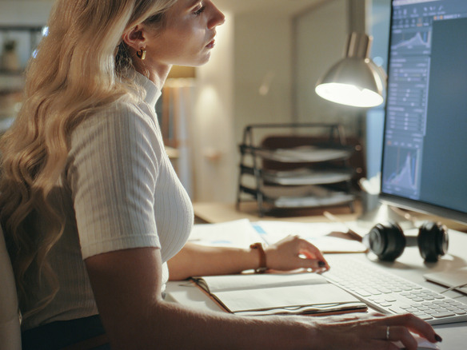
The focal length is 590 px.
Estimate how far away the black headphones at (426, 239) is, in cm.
124.0
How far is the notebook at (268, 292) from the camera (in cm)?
97.3
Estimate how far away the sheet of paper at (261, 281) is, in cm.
106.7
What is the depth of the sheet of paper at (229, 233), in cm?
145.0
